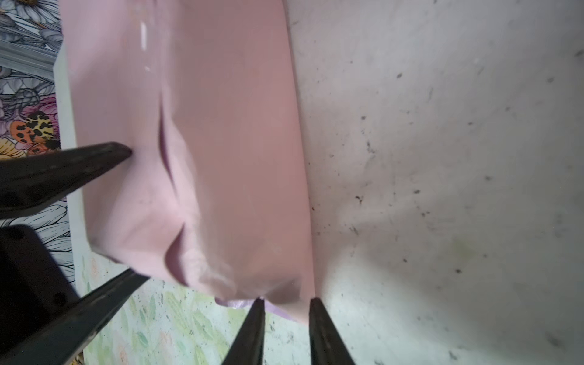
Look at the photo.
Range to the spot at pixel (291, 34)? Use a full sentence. The photo places the spot at pixel (291, 34) at a depth of 12.9cm.
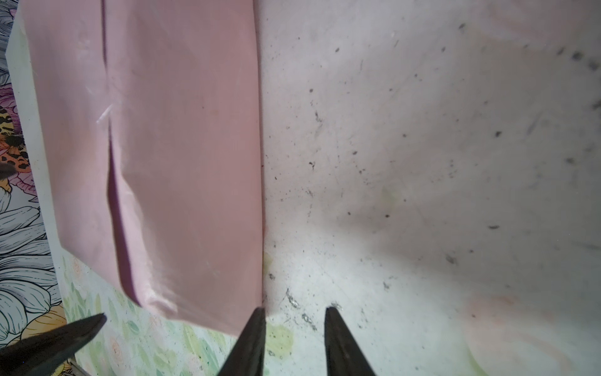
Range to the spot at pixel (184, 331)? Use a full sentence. The photo places the spot at pixel (184, 331) at a depth of 23.4cm.
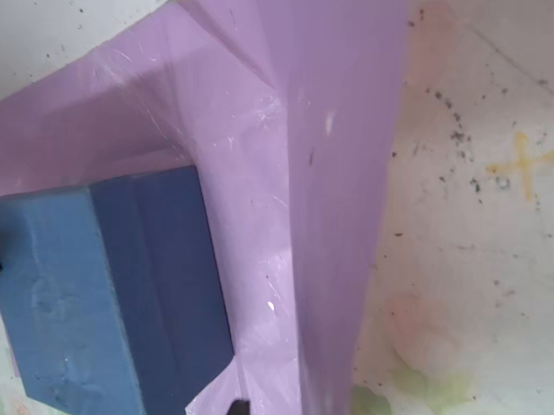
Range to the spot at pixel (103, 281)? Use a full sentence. The photo places the spot at pixel (103, 281) at a depth of 17.9cm.
